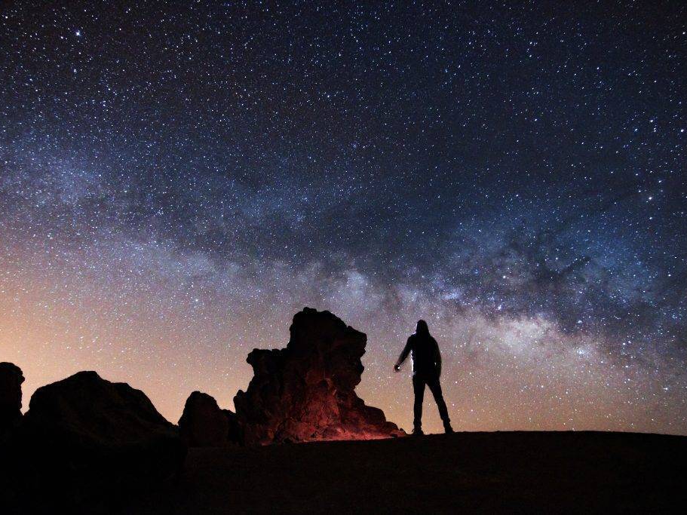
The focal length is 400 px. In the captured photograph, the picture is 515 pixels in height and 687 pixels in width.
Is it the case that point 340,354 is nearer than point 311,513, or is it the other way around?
point 311,513

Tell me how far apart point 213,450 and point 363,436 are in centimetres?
1267

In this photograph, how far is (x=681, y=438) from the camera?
19.2ft

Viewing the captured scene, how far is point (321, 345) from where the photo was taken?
19.5 meters

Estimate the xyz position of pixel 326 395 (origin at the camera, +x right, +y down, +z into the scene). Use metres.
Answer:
(-0.78, 6.56, 18.88)

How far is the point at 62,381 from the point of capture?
5.08m

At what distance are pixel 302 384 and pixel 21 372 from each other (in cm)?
1428

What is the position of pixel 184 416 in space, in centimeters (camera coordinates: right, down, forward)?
(-571, 577, 1443)

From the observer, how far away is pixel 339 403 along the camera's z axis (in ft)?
63.0

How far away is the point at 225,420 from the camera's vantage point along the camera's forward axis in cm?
1483

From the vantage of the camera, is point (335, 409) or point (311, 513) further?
point (335, 409)

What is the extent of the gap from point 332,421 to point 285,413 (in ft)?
7.18

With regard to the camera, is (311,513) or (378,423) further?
(378,423)

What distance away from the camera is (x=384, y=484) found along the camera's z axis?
14.7ft

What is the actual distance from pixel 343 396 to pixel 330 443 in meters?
13.6

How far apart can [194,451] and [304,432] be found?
40.7 feet

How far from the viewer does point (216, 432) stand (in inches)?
567

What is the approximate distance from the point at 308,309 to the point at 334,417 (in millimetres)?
5187

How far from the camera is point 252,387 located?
18603mm

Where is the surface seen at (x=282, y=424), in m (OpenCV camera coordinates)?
(-2.72, 7.50, 17.91)

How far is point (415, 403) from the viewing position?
28.2 feet
